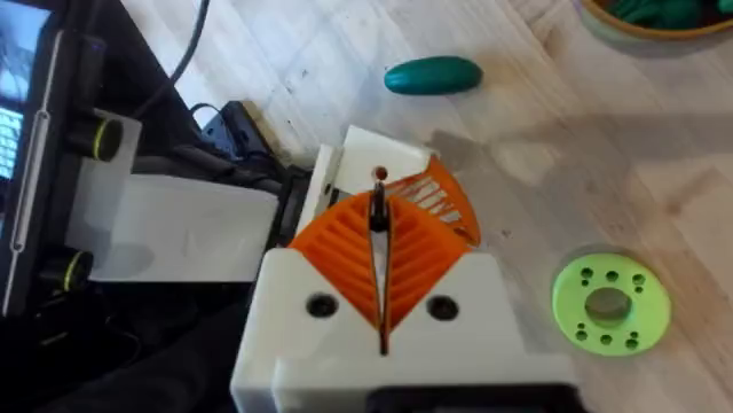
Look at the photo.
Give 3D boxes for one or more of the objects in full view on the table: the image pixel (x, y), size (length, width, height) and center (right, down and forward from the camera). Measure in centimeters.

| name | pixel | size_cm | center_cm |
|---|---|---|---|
| lime green round disc | [646, 316] | [8.9, 8.6, 2.0] | [21.1, 8.3, 36.6] |
| green oval object | [446, 75] | [8.5, 3.1, 3.1] | [6.3, -12.1, 39.1] |

